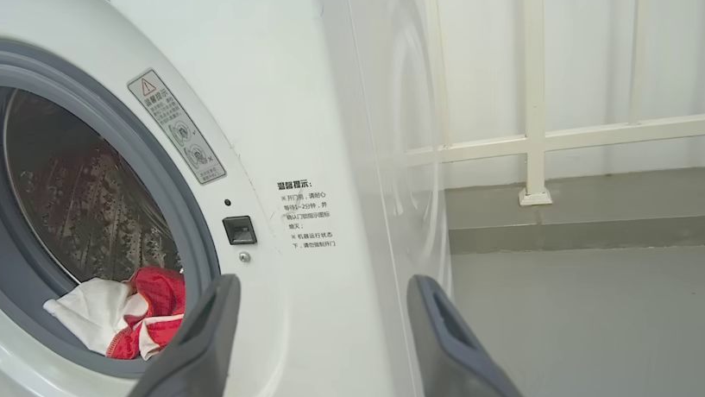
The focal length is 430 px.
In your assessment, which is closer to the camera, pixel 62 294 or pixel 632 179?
pixel 62 294

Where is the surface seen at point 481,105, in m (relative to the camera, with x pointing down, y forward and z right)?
(-0.218, 1.043, 0.305)

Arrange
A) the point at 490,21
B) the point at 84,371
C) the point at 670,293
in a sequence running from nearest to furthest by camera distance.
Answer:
the point at 84,371
the point at 670,293
the point at 490,21

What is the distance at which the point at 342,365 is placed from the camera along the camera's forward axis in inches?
12.08

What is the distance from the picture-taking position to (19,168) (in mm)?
484

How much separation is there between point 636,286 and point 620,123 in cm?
36.5

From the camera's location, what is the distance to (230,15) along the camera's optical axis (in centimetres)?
22.3

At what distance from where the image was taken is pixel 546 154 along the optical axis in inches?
43.57

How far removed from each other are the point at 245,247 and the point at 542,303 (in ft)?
2.509

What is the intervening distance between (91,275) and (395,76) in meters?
0.479

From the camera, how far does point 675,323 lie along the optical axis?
77.8 centimetres

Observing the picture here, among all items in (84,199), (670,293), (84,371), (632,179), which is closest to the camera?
(84,371)

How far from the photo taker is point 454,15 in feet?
3.185

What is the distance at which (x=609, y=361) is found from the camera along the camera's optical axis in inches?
28.67

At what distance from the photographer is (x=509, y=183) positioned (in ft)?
3.731

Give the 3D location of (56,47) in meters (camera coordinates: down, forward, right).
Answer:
(-0.105, 0.276, -0.204)

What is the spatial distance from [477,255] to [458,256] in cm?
4.7

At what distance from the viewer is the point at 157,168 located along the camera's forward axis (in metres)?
0.298

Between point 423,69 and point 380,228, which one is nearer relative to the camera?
point 380,228

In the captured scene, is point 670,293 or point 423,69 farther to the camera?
point 670,293

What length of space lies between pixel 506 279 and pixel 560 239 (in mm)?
168

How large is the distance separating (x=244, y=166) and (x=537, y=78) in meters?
0.884

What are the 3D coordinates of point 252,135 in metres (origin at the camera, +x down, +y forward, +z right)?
(-0.037, 0.248, -0.059)
